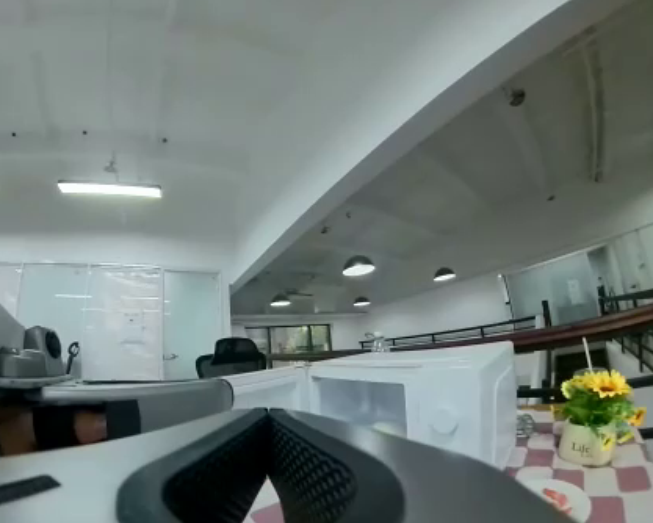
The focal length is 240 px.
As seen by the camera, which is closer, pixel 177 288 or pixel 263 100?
pixel 263 100

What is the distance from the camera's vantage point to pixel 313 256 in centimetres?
528.4

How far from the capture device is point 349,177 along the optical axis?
1.677 meters

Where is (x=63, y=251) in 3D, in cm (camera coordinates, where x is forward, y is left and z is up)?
(216.9, 376.6, 32.8)

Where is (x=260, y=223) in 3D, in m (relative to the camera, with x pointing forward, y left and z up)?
(2.821, 0.788, 0.484)

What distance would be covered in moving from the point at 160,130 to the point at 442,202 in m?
4.408

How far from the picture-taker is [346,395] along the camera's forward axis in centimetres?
65.4

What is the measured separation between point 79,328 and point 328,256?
4.836 meters

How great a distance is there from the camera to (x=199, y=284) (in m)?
3.295

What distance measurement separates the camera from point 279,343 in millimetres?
5422

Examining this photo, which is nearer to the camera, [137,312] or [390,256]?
[137,312]

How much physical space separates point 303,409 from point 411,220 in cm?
447.0

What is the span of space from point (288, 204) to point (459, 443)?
2.229m

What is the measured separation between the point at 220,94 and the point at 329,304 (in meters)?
5.078

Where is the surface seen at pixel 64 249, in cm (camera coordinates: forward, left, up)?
(218.9, 375.0, 35.0)

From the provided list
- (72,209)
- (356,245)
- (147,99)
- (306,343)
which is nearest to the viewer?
(147,99)

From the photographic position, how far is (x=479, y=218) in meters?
4.685

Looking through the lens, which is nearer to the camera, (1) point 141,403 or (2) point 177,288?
(1) point 141,403

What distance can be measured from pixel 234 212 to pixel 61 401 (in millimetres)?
4089

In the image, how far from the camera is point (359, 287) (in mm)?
6333

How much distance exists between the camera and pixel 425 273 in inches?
225.01

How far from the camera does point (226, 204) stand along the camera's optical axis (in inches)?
142.95

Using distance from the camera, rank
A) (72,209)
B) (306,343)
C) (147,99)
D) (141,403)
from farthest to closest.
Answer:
1. (306,343)
2. (72,209)
3. (147,99)
4. (141,403)
